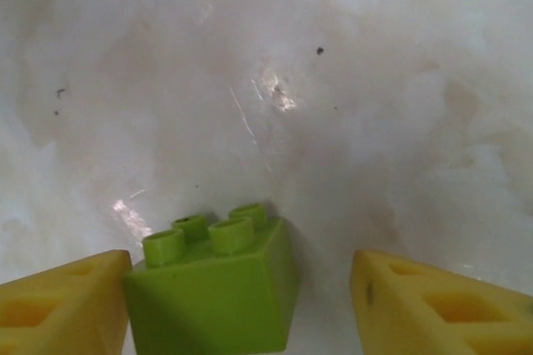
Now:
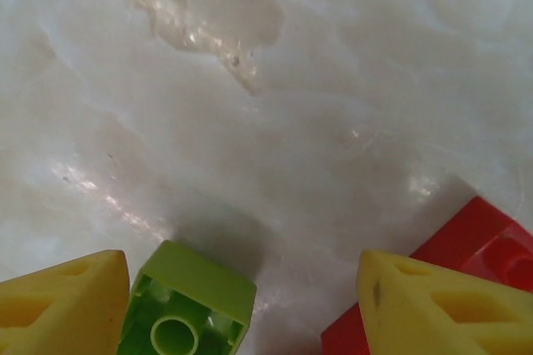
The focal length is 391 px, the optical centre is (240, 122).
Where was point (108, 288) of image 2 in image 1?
on the gripper
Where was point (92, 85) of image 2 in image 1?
hidden
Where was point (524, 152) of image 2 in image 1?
out of view
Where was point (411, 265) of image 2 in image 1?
on the gripper
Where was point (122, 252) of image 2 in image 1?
on the gripper
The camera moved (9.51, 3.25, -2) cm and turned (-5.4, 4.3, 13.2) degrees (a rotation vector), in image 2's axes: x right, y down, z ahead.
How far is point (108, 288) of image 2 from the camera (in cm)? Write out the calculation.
Same point in image 1: it moves with the camera, so can't triangulate
Estimated depth ≈ 8.1 cm
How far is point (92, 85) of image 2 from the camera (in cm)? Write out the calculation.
Same point in image 1: hidden, so can't triangulate
Estimated depth ≈ 12.1 cm
